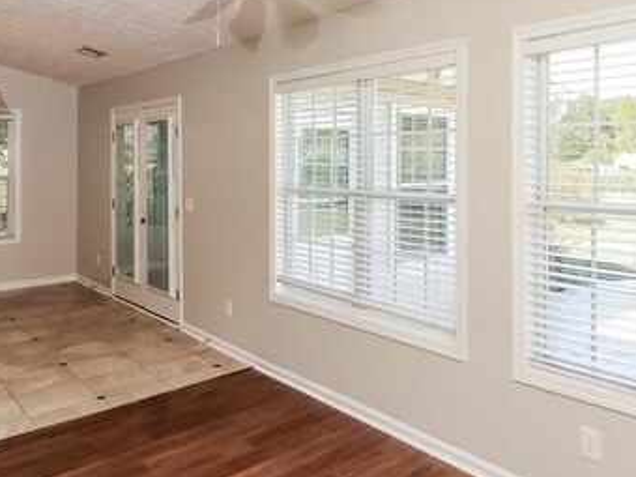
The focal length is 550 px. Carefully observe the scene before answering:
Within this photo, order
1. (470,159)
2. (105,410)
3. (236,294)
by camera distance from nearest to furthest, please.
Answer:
(470,159) < (105,410) < (236,294)

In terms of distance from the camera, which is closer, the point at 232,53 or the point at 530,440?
the point at 530,440

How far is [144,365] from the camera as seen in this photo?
4.46 metres

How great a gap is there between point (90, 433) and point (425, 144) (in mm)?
2525

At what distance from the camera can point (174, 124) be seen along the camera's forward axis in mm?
5165

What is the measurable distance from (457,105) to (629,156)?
0.87 metres

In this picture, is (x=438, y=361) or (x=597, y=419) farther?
(x=438, y=361)

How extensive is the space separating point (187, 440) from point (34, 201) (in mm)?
5049

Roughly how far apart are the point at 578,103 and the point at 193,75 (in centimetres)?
354

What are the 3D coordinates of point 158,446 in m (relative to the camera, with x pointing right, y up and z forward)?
(-0.85, -1.12, 3.25)

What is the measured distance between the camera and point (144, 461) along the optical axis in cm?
310

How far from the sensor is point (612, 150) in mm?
2163

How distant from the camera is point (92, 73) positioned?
6314 millimetres

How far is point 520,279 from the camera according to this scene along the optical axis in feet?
8.19

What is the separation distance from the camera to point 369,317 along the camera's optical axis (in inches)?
134

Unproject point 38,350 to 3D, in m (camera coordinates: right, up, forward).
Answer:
(-2.24, -0.89, 4.88)

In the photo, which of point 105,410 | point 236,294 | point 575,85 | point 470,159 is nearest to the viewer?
point 575,85

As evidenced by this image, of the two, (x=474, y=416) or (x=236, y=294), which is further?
(x=236, y=294)

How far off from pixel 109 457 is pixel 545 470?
222 cm

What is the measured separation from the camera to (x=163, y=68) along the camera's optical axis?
533cm

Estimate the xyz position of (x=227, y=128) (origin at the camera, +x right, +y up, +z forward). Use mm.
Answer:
(-710, 903, 4474)

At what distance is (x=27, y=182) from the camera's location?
7.14 metres

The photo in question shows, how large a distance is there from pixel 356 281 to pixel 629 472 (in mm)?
1787
